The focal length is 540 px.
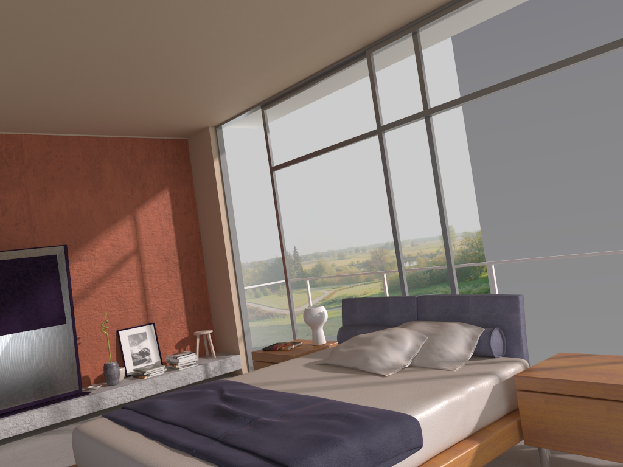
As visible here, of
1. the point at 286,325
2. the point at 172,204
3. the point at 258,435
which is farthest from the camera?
the point at 286,325

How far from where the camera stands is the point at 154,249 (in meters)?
6.77

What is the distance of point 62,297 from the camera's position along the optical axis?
18.4ft

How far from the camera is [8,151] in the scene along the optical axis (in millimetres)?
5833

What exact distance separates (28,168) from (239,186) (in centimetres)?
1787

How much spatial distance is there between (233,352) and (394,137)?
18638 mm

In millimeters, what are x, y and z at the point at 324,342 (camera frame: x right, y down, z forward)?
(118, 981, 4874)

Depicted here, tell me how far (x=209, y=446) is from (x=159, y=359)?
4.33 m

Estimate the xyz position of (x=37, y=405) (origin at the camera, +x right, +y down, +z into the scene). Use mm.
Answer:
(-2711, 1700, 5337)

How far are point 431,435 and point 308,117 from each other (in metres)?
22.1

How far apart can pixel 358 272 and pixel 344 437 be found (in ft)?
70.4

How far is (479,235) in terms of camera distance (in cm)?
2380

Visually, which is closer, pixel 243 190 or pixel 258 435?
pixel 258 435

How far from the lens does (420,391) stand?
2933 mm

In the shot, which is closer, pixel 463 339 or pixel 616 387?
pixel 616 387

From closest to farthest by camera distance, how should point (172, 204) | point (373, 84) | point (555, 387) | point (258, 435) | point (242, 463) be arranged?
point (242, 463)
point (258, 435)
point (555, 387)
point (373, 84)
point (172, 204)

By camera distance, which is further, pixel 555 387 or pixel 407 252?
pixel 407 252

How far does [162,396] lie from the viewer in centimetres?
359

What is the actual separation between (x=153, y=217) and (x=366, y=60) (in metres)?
3.33

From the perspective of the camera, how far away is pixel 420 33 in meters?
4.70

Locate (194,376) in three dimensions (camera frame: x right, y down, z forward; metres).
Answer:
(-1.36, 1.67, 6.28)

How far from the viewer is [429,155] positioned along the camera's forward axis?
23900mm

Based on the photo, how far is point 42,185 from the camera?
6016 mm
